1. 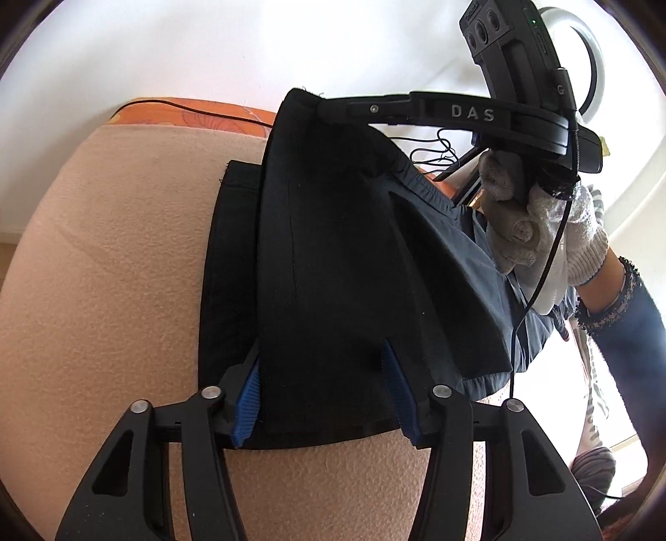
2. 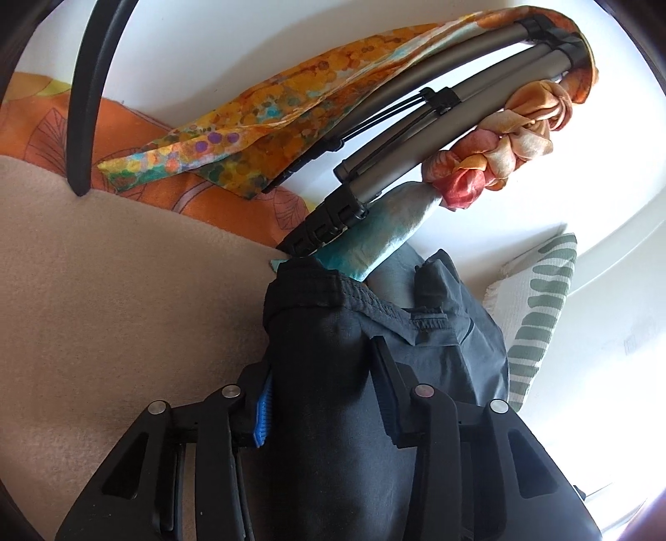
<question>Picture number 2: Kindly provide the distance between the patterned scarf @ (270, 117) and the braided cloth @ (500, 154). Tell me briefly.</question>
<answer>Around 13.9 centimeters.</answer>
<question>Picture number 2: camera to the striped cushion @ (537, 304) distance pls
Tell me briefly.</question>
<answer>Roughly 46.0 centimeters from the viewpoint.</answer>
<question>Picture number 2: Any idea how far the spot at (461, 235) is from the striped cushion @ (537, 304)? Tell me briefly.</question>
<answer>31.4 centimeters or so.</answer>
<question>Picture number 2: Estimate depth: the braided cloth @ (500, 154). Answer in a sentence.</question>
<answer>That's 10.5 centimeters.</answer>
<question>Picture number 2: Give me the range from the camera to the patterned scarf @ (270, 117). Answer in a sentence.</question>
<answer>It's about 13.7 centimeters away.</answer>
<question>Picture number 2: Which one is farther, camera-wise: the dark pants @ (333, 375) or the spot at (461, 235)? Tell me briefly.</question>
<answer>Farther: the spot at (461, 235)</answer>
